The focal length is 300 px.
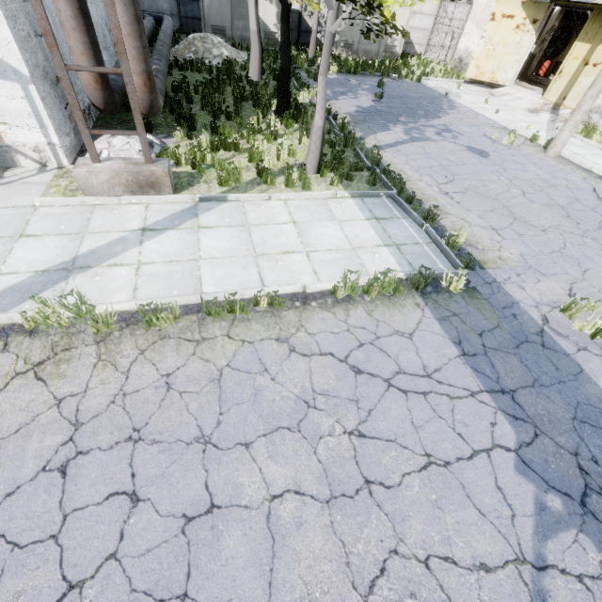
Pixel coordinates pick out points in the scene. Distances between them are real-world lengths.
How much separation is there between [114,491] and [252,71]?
1746 cm

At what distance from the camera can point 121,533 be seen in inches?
108

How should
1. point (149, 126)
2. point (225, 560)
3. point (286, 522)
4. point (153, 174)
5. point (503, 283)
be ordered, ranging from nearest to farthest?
point (225, 560) → point (286, 522) → point (503, 283) → point (153, 174) → point (149, 126)

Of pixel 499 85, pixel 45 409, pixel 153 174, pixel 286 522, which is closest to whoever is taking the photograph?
pixel 286 522

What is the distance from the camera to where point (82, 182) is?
6.12m

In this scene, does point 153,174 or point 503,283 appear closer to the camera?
point 503,283

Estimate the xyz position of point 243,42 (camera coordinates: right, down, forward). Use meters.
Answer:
(-3.88, -17.30, 20.17)

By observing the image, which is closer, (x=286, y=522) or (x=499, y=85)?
(x=286, y=522)

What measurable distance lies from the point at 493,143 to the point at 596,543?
13.4m

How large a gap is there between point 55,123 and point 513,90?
24.3 m

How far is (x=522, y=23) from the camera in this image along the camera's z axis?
17.6 metres

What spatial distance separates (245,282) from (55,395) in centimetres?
283

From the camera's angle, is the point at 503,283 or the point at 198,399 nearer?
the point at 198,399

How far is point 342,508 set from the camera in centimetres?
307

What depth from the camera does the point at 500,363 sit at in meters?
4.57

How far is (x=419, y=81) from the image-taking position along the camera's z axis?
1902 cm

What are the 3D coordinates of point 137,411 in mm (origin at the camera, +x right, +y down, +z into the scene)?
(-1898, 1285, 3500)

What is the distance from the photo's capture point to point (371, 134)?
36.8 ft

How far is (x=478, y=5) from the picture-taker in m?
20.9

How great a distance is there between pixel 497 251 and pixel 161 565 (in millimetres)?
7692

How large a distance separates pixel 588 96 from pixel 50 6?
16154 mm

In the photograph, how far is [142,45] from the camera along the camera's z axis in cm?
632

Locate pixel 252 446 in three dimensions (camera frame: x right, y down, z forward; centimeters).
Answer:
(-54, 163, 338)
